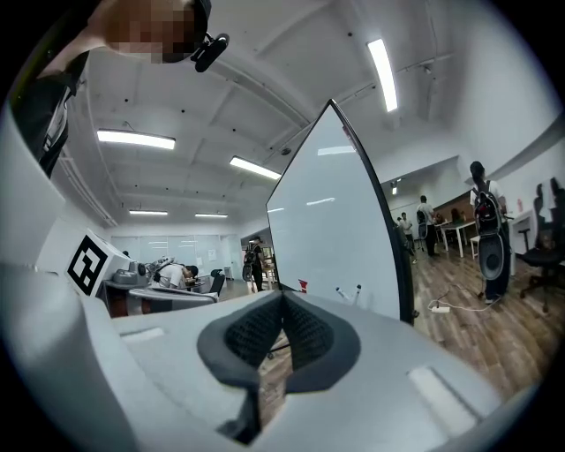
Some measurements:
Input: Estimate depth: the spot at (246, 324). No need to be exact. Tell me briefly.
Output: The spot at (246, 324) is at a depth of 6 cm.
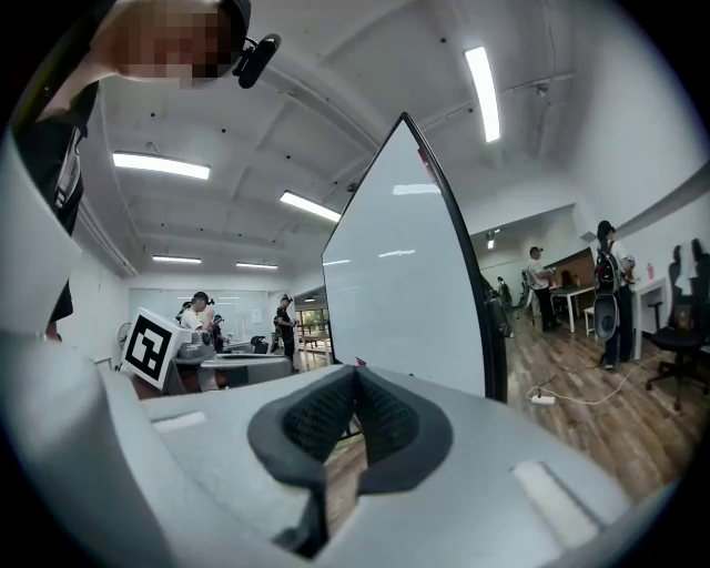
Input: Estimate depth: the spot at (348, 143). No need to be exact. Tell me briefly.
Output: The spot at (348, 143) is at a depth of 222 cm.
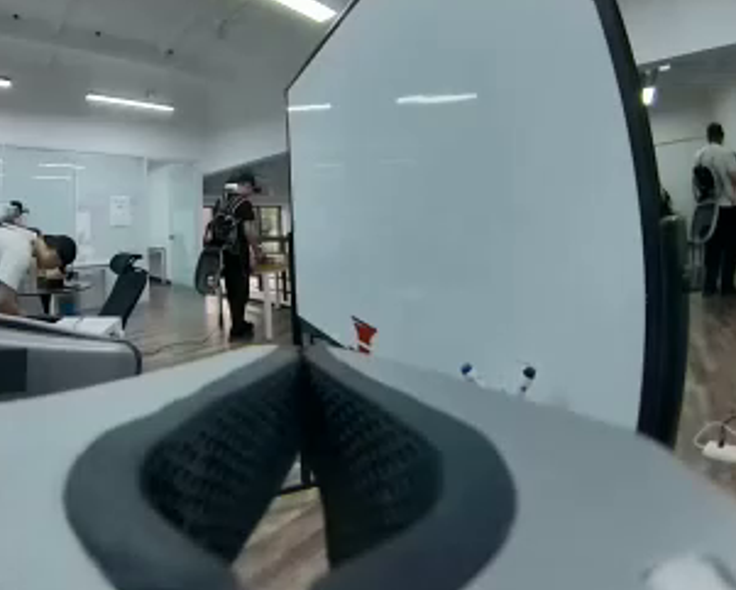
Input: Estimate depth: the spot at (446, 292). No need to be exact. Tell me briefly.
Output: The spot at (446, 292) is at a depth of 66 cm.
